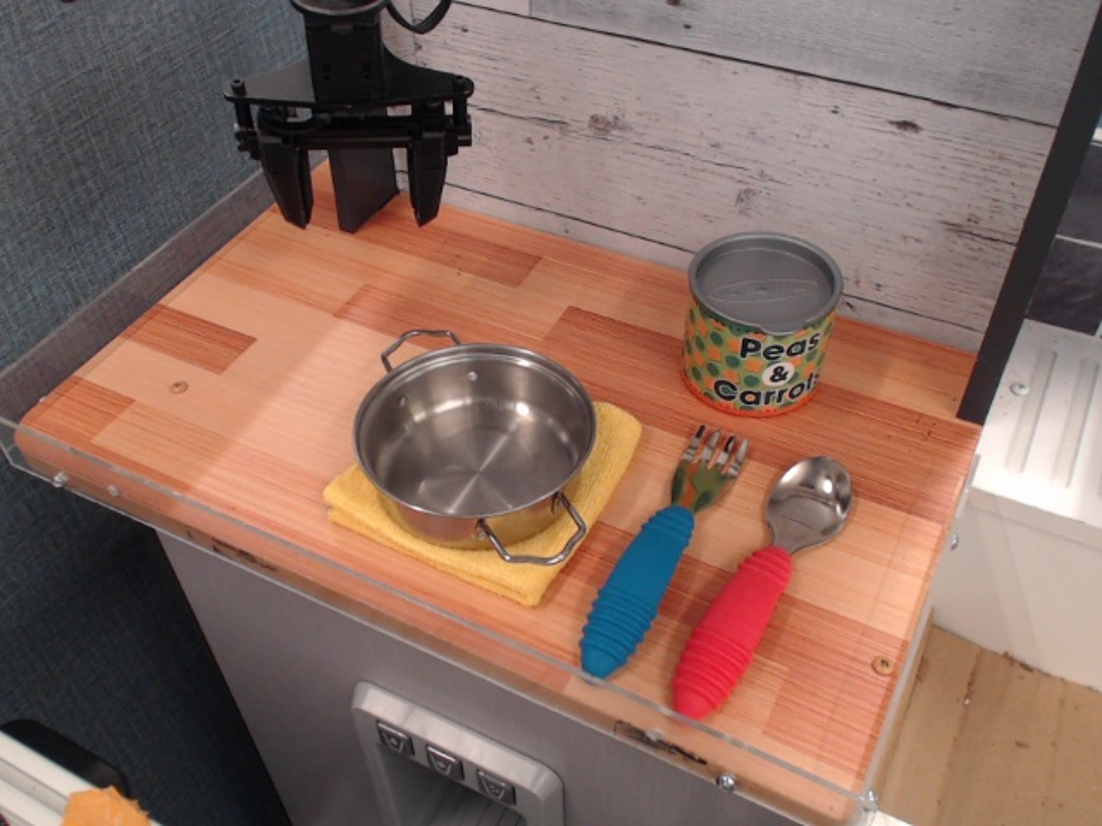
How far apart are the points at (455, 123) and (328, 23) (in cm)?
7.2
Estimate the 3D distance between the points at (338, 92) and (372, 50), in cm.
2.4
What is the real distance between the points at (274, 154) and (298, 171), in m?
0.017
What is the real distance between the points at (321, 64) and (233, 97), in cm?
4.2
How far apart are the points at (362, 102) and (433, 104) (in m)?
0.035
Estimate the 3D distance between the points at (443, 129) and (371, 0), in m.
0.065
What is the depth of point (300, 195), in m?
0.464
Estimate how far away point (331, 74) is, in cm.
42.4
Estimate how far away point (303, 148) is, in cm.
45.6
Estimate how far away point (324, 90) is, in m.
0.429
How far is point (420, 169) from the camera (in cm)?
45.9
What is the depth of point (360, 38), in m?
0.413
